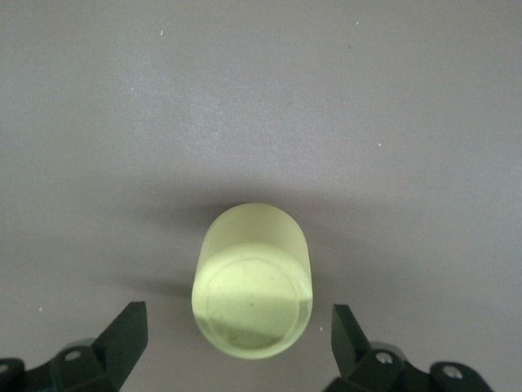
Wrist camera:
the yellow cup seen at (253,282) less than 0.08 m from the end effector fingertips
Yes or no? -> yes
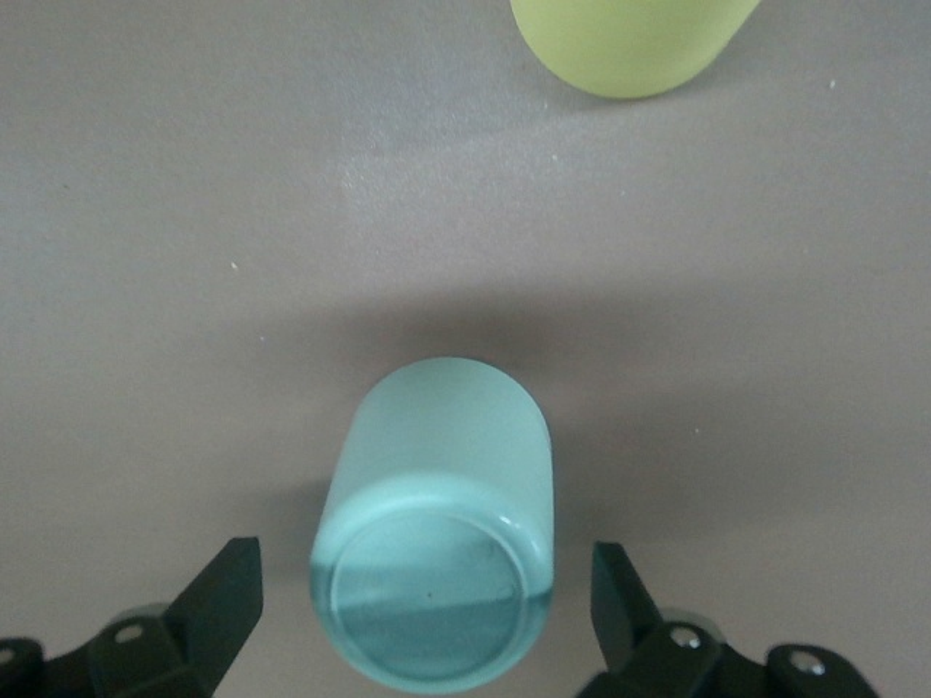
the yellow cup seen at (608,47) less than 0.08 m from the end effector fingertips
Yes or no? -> no
